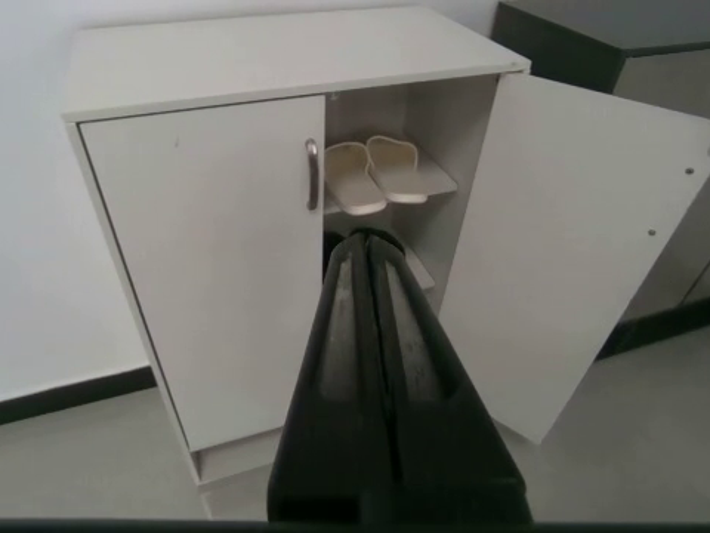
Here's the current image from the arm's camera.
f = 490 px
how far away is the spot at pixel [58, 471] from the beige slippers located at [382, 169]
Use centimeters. Approximately 89.7 centimeters
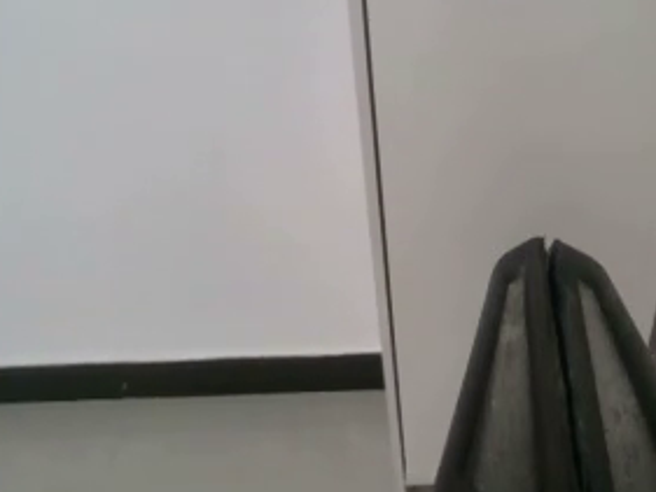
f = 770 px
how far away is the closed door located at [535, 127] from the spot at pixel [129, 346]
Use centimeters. Approximately 76.9 centimeters
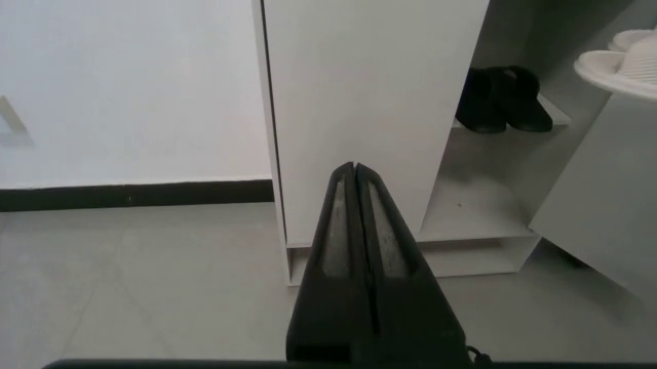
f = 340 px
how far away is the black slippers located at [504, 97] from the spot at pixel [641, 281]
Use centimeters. Approximately 37.9 centimeters
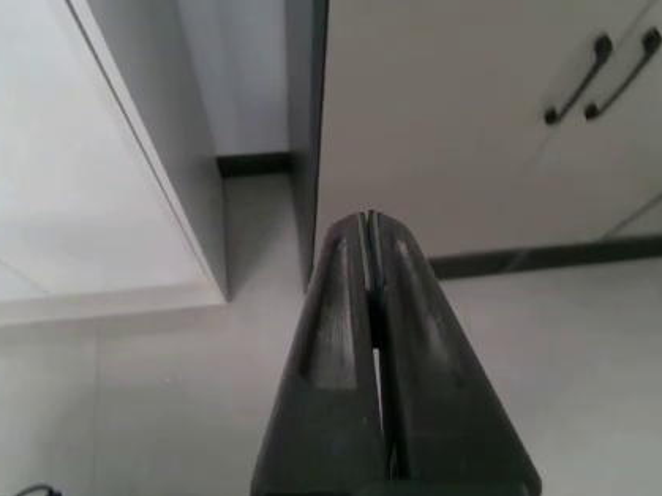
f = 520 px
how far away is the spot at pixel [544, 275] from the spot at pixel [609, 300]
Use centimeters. Approximately 15.0 centimeters
